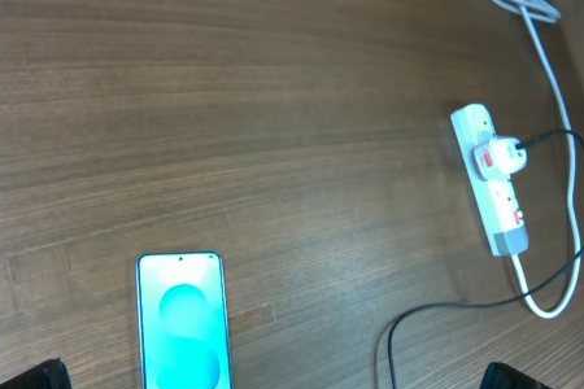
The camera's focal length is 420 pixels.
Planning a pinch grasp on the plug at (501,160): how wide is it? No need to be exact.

approximately 6 cm

